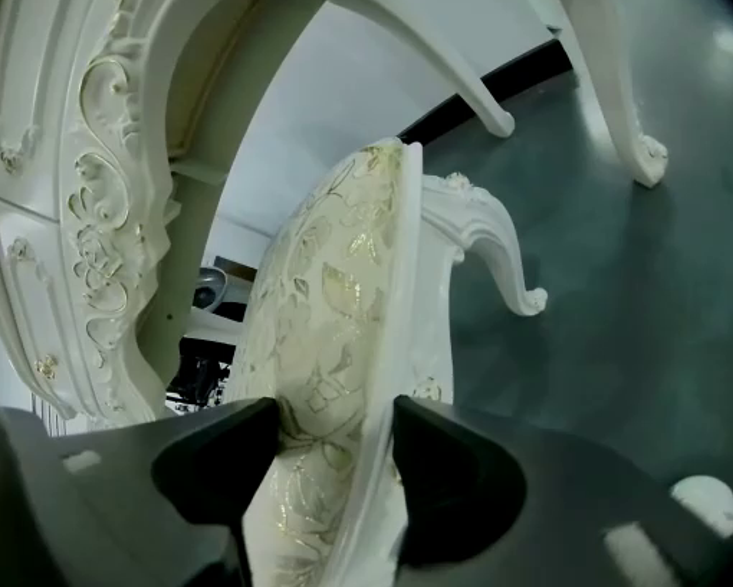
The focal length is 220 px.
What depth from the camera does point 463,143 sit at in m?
0.608

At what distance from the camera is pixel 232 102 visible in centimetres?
25.4

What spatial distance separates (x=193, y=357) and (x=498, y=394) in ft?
6.793

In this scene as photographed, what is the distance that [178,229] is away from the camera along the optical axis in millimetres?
352

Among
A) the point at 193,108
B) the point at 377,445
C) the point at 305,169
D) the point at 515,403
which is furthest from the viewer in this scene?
the point at 305,169

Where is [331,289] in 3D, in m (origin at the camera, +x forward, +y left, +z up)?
(0.108, 0.018, 0.002)

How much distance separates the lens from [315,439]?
9.5cm

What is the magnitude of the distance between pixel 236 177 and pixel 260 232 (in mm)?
706

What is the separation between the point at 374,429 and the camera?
0.302 ft

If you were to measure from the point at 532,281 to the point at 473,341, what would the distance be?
6.68 inches

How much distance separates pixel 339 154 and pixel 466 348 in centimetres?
95.2

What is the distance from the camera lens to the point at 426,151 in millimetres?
746

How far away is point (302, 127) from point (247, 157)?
41.3cm

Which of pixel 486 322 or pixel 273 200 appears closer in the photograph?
pixel 486 322

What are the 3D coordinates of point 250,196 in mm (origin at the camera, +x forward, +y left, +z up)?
(1285, 785, 681)

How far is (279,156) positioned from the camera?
94.0 centimetres

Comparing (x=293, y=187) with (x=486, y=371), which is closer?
(x=486, y=371)

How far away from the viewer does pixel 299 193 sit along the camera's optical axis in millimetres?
1223

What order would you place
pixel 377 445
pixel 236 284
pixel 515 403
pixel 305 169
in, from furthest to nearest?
pixel 236 284 → pixel 305 169 → pixel 515 403 → pixel 377 445

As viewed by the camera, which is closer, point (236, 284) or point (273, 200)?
point (273, 200)

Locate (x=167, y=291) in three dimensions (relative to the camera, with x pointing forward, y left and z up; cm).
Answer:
(41.5, 50.5, 0.3)

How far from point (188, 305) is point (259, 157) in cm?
91.1

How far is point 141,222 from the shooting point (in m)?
0.091
